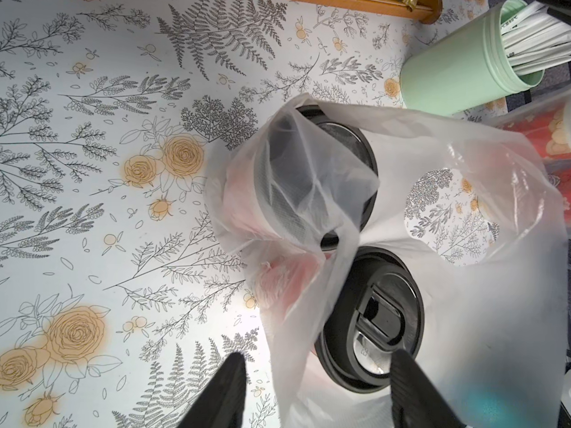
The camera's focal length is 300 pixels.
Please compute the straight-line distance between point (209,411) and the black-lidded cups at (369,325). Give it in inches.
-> 5 inches
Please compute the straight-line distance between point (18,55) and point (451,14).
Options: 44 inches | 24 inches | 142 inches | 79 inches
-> 24 inches
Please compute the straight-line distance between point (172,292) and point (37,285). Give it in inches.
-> 4 inches
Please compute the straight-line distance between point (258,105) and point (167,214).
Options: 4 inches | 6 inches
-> 6 inches
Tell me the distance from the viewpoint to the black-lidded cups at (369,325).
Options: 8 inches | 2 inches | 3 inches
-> 8 inches
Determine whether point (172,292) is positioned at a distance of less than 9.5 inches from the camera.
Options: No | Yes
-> No
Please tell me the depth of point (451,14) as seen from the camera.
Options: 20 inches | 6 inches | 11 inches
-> 20 inches
